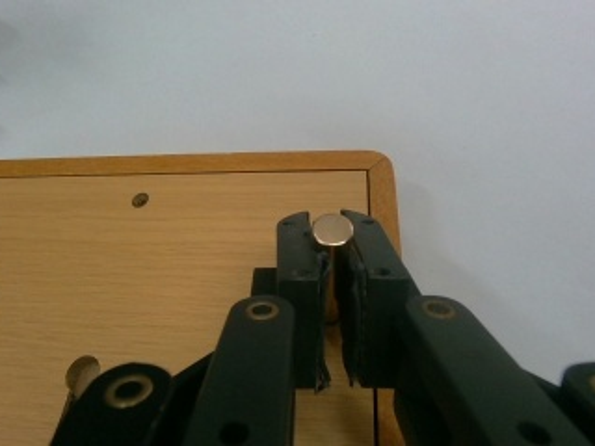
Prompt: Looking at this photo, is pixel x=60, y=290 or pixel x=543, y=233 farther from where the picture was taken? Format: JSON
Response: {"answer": "pixel x=543, y=233"}

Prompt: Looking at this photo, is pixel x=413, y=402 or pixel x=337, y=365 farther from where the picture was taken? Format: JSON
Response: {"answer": "pixel x=337, y=365"}

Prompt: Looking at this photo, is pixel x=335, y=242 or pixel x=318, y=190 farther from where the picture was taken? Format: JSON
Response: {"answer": "pixel x=318, y=190"}

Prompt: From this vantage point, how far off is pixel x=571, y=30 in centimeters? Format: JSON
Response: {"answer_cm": 21.3}

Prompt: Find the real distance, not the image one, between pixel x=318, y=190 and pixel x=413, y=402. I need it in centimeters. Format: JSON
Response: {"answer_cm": 8.2}

